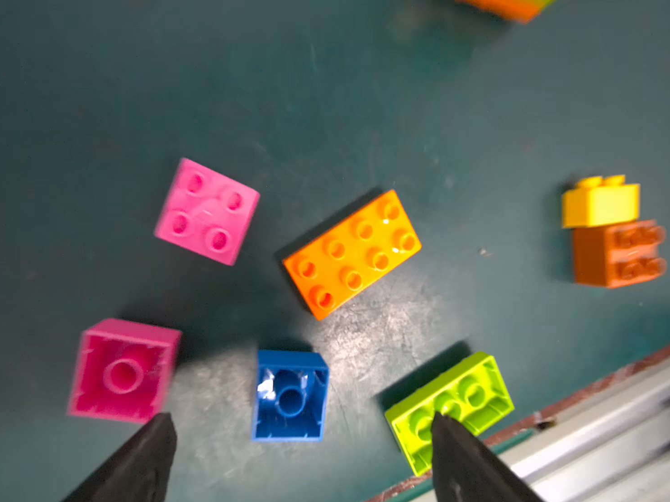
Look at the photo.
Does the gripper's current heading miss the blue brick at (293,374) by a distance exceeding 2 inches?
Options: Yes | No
No
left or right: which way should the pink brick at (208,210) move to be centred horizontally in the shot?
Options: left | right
right
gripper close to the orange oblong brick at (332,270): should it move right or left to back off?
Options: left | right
left
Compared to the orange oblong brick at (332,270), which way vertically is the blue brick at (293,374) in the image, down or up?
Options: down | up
down
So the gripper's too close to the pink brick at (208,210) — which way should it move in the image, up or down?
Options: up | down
down
